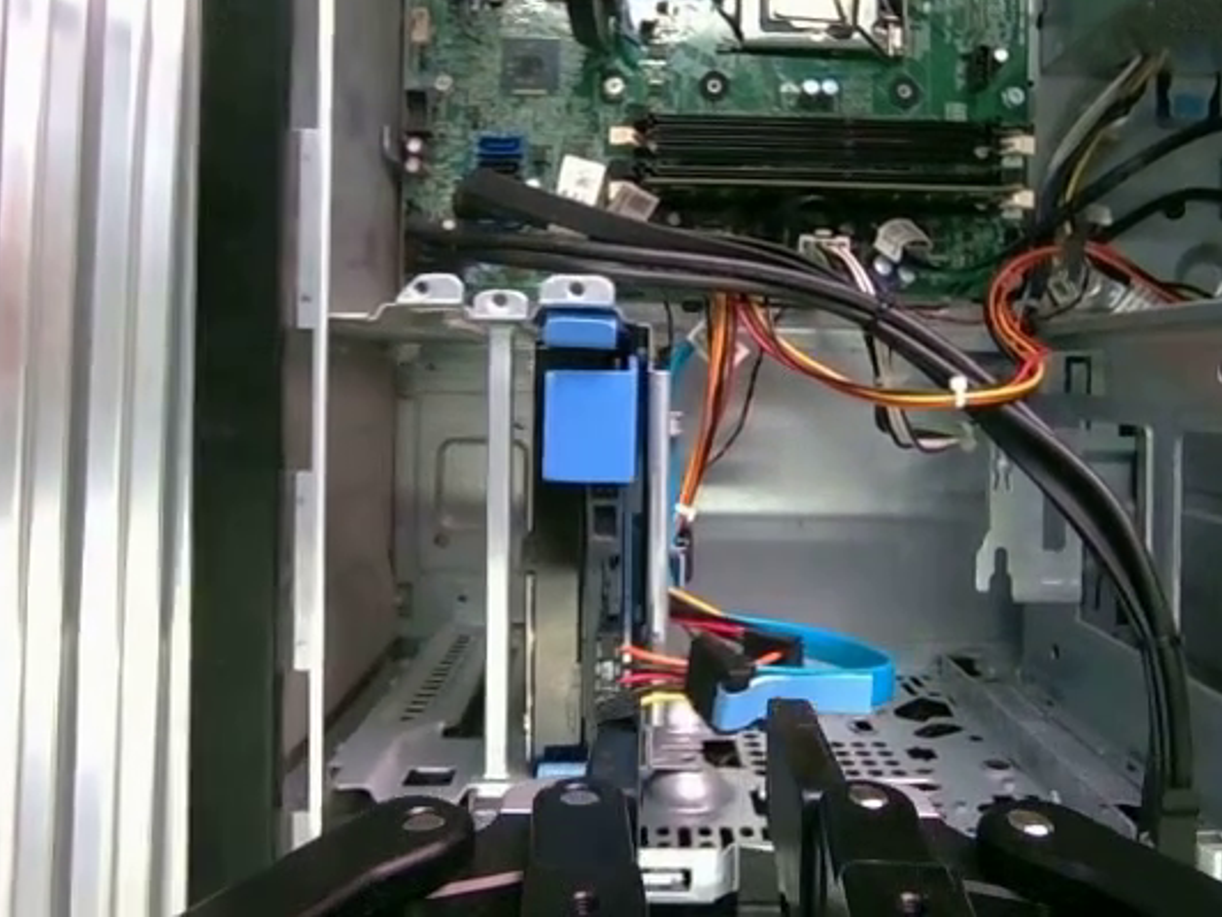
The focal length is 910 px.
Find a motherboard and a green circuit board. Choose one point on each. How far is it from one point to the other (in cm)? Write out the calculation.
Motherboard: at (747, 21), depth: about 35.0 cm
Green circuit board: at (497, 60), depth: about 35.2 cm
Difference across the image: about 9.8 cm
Depth difference = 35.2 - 35.0 = 0.2 cm
Distance = sqrt(difference across the image^2 + depth difference^2) = sqrt(9.8^2 + 0.2^2) = 9.8 cm
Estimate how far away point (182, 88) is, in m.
0.369
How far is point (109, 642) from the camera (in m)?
0.366
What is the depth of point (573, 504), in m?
0.216
